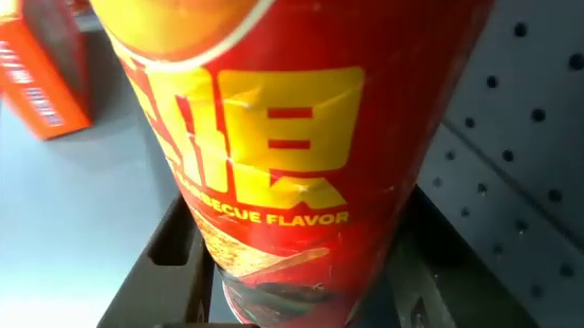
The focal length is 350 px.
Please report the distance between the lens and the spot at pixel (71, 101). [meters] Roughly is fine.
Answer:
0.27 meters
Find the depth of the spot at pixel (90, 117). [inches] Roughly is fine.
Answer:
12 inches
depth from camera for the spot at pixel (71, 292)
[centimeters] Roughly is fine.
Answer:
21 centimeters
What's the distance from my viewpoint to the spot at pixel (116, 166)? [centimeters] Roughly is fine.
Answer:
28 centimeters
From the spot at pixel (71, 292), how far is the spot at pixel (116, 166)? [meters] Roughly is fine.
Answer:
0.11 meters
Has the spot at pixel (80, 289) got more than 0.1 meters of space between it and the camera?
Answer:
yes
